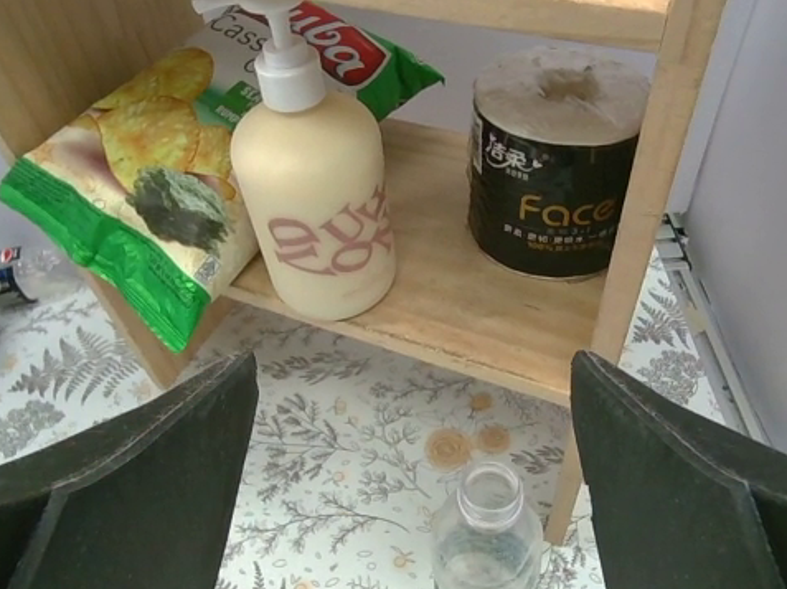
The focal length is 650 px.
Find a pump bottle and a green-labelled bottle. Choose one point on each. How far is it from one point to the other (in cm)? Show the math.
Pump bottle: pixel (315, 197), depth ≈ 31.5 cm
Green-labelled bottle: pixel (487, 558), depth ≈ 32.3 cm
Difference across the image ≈ 19.8 cm
Depth difference = 32.3 - 31.5 = 0.8 cm
Straight-line distance = √(difference across the image² + depth difference²) = √(19.8² + 0.8²) = 19.8 cm
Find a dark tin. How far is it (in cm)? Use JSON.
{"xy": [558, 185], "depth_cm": 34.6}
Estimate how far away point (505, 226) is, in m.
0.38
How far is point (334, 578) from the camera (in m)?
0.50
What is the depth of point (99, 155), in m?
0.39
